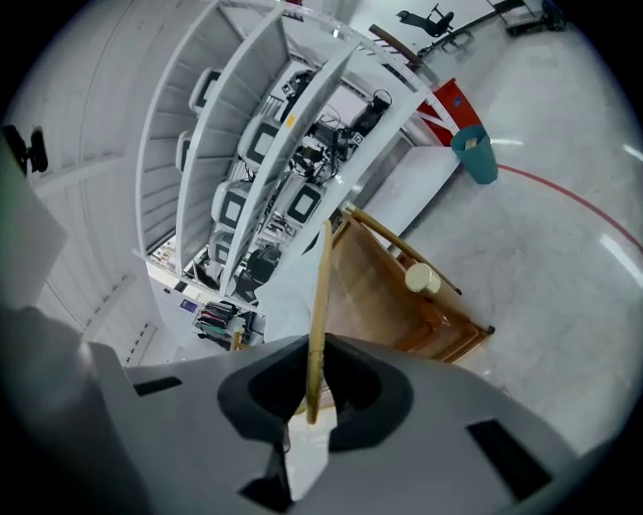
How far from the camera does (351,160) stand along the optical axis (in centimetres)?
83.6

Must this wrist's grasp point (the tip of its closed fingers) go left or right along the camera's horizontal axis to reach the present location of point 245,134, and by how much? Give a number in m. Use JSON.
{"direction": "left", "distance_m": 0.425}

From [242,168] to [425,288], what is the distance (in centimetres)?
158.1

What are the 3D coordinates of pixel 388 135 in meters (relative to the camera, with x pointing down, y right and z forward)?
(-0.627, 0.340, 0.585)

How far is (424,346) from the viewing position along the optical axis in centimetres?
12.0

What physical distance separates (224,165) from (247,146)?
46.7cm

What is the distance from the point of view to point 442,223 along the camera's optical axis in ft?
2.56

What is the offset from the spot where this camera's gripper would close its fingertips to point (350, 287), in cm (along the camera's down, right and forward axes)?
(-1.0, 6.0, 15.1)

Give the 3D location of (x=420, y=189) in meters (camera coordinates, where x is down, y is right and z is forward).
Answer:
(-0.477, 0.662, 0.836)

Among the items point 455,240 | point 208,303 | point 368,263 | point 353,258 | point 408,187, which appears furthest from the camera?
point 208,303

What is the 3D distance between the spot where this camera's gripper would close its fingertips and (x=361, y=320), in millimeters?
123

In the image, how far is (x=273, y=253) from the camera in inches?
55.36

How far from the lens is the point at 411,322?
136mm

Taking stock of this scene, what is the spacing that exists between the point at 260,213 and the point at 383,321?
4.788ft

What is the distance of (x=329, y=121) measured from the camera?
3.62m

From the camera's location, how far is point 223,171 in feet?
3.44

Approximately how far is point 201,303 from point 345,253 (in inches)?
199.45

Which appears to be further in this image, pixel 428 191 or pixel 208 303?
pixel 208 303

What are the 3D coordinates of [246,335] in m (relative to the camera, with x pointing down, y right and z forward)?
(1.990, -1.981, 3.675)

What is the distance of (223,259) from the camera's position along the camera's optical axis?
122.8cm

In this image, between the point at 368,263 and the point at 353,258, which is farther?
the point at 353,258

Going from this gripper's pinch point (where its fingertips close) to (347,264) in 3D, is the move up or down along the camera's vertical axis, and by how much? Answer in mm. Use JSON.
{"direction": "up", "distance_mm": 49}

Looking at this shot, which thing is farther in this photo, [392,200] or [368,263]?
[392,200]

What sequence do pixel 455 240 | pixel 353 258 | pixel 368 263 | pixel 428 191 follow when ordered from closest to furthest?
pixel 368 263 < pixel 353 258 < pixel 455 240 < pixel 428 191

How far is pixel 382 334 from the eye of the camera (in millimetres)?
163

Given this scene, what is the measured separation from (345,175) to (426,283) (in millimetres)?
892

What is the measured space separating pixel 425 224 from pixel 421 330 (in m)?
1.04
